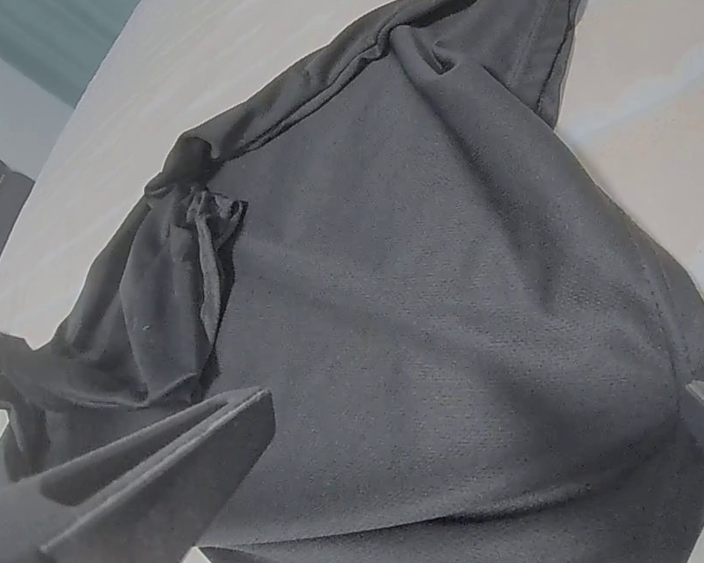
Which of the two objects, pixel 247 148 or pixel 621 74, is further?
pixel 247 148

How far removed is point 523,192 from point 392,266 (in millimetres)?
68

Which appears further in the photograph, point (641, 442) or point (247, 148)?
point (247, 148)

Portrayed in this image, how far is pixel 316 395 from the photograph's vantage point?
20.3 centimetres

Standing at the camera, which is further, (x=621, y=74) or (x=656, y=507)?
(x=621, y=74)

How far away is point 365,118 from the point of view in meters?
0.248

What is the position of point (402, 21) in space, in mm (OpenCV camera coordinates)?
(25, -154, 239)

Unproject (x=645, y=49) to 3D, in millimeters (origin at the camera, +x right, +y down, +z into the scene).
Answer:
(126, -99, 150)

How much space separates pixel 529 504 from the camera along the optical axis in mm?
128

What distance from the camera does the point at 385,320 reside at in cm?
19.2

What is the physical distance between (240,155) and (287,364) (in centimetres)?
16.9

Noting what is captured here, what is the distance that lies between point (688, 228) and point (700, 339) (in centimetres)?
4.0

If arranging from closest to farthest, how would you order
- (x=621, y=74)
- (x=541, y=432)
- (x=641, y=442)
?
(x=641, y=442) < (x=541, y=432) < (x=621, y=74)

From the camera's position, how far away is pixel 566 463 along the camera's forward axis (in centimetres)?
12.4

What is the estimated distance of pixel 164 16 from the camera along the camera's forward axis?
0.807 meters

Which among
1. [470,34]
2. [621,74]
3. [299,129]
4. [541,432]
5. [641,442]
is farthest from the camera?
[299,129]

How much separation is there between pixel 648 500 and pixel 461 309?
9.2 centimetres

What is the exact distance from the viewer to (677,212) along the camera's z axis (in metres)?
0.128

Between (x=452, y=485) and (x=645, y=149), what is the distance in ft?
0.462

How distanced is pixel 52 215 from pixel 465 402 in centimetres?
74.3

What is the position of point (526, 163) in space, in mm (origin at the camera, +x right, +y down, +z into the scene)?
(64, -43, 154)

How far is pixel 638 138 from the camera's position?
0.144 metres

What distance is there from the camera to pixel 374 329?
0.638 ft
